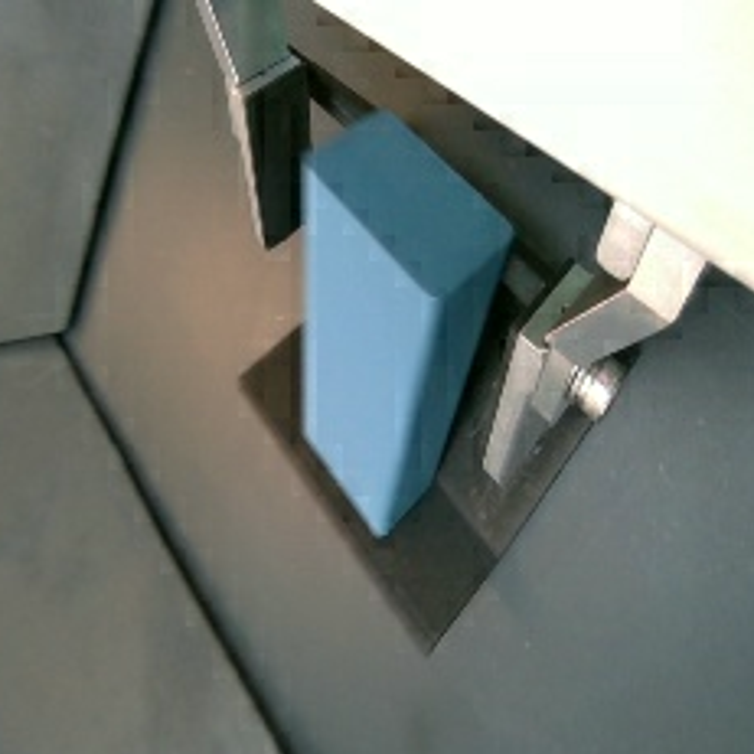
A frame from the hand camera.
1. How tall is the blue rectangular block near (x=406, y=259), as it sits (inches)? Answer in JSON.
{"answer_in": 3.6}
